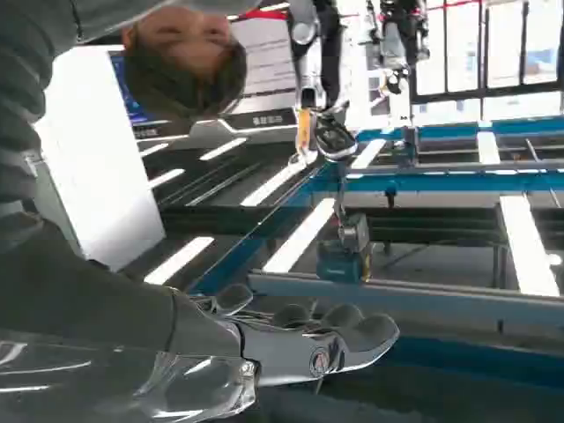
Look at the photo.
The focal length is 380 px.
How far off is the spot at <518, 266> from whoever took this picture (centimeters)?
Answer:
229.2 centimeters
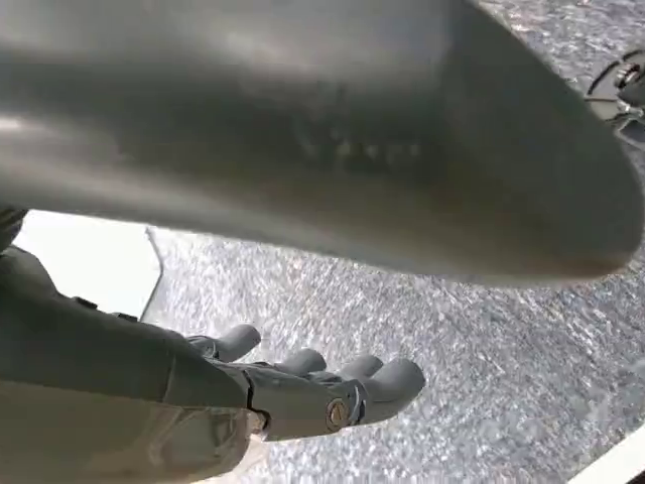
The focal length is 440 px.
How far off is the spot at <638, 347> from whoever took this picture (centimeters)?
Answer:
48.3 centimeters
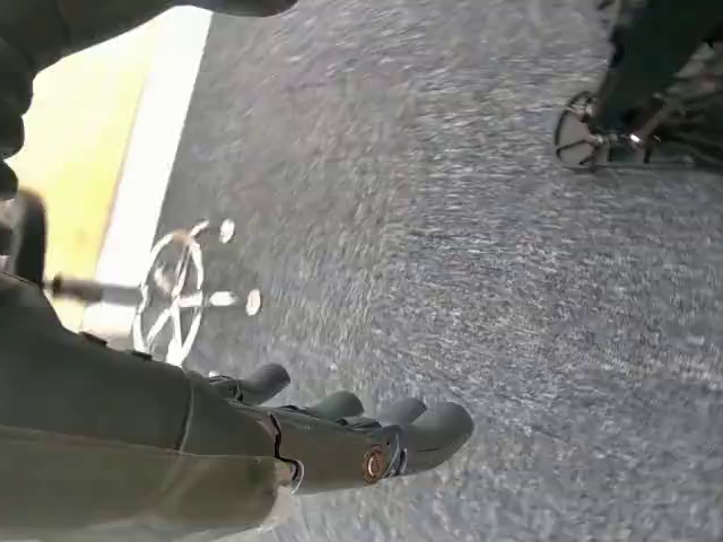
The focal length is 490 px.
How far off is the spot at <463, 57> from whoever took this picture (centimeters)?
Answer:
75.1 centimeters
